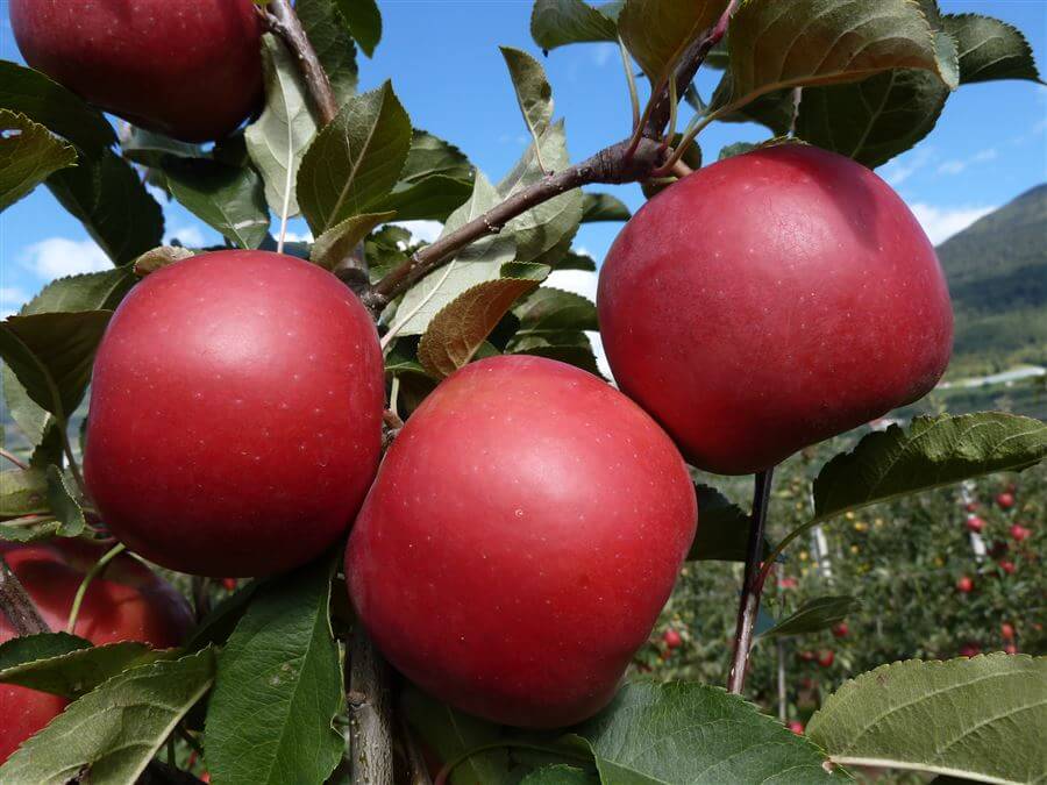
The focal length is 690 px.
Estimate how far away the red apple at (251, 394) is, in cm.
14.7
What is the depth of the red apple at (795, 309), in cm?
15.5
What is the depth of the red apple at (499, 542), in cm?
14.5
